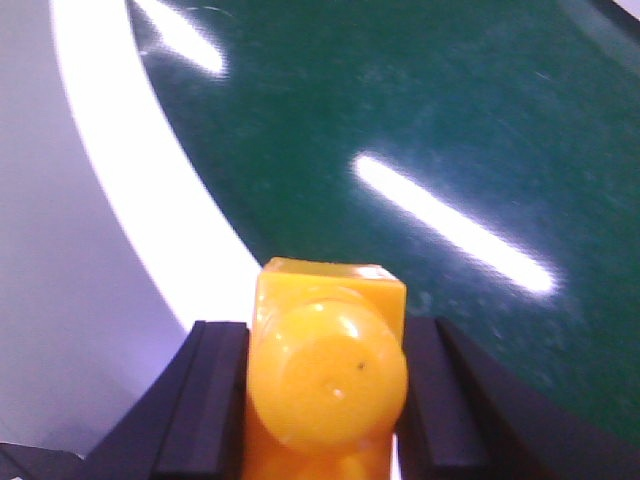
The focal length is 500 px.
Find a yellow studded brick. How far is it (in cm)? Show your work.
Position in the image: (329, 375)
Edges: (247, 368), (407, 376)
Apparent size = √((407 - 247)² + (376 - 368)²) = 160 px
Physical size ≈ 3.0 cm
Distance from the camera = focal length · physical size / apparent size = 500 · 3.0 / 160 = 9.4 cm
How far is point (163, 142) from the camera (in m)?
0.366
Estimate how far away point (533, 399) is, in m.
0.081
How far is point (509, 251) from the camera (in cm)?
38.4
